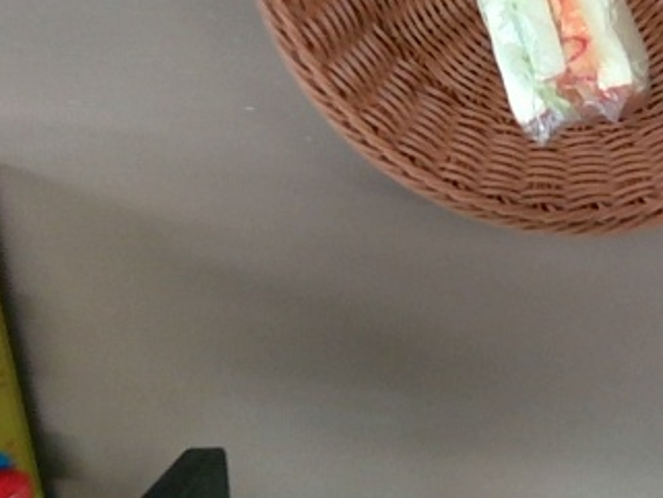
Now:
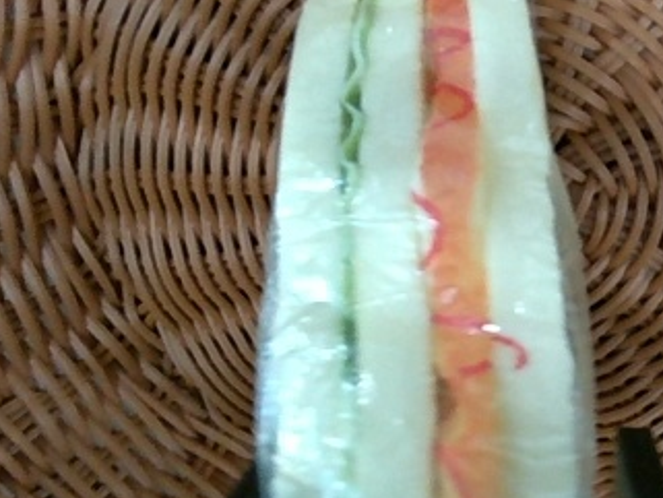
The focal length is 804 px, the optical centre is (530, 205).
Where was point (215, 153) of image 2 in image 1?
out of view
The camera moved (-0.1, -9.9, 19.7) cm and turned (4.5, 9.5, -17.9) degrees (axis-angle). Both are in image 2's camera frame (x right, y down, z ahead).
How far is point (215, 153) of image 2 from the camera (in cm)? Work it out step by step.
Same point in image 1: out of view, so can't triangulate
Depth by eye ≈ 20.1 cm
